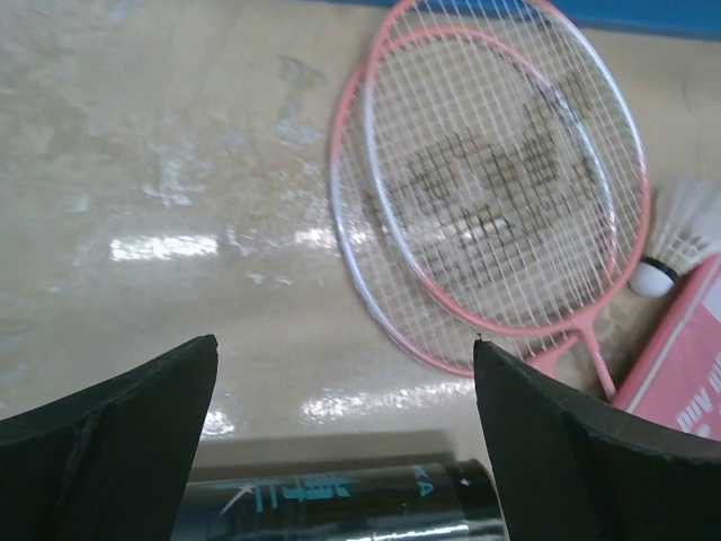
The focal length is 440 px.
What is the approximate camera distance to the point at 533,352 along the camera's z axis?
311 mm

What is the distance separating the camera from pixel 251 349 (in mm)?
275

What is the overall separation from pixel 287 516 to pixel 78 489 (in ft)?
0.58

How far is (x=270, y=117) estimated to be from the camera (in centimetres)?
27.7

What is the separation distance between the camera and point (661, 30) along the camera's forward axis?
33.1 cm

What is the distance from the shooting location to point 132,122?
0.855ft

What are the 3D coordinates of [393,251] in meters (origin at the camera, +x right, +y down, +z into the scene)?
(0.017, -0.015, 0.289)

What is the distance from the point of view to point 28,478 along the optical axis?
0.205ft

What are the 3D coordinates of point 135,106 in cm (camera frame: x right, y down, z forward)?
(-13.9, -10.1, 26.1)

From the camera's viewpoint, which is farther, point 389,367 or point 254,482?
point 389,367

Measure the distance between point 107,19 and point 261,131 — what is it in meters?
0.11

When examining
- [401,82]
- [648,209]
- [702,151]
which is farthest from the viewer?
[702,151]

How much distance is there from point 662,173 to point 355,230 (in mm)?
250

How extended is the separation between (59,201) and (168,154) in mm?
67

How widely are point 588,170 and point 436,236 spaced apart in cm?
12.5

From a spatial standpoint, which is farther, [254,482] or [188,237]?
[188,237]

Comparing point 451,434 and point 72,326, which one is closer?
point 72,326

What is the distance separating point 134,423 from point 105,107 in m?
0.24

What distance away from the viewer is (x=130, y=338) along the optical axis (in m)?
0.26

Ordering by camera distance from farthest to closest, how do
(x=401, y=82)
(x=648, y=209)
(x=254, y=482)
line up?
1. (x=648, y=209)
2. (x=401, y=82)
3. (x=254, y=482)

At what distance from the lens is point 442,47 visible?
0.30 meters

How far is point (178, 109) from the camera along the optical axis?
0.27 meters

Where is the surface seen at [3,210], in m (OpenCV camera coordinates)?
(-0.207, -0.036, 0.247)
